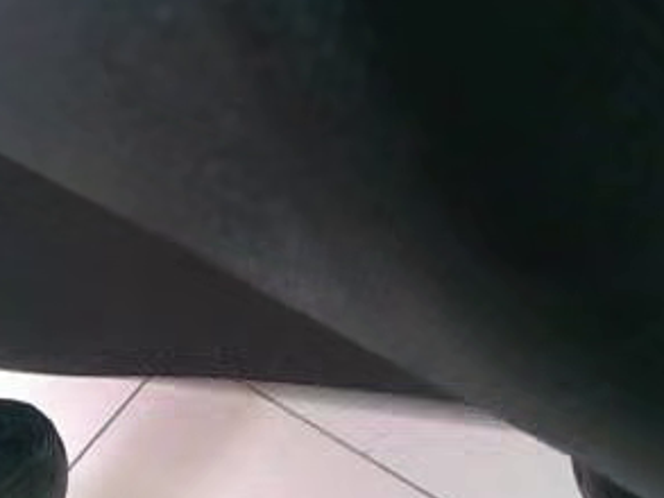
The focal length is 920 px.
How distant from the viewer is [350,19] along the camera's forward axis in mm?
53

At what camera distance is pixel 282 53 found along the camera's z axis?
56mm

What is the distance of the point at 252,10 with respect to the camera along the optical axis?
2.18 inches

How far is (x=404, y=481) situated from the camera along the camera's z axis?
81.6cm
